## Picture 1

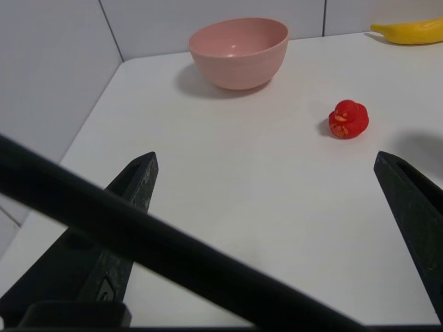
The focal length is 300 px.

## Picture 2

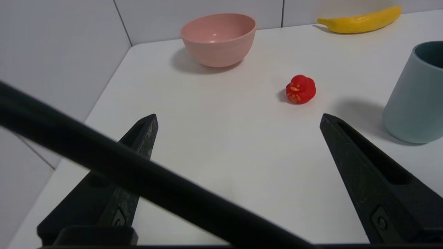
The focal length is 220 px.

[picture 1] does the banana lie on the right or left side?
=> Right.
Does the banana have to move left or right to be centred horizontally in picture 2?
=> Left.
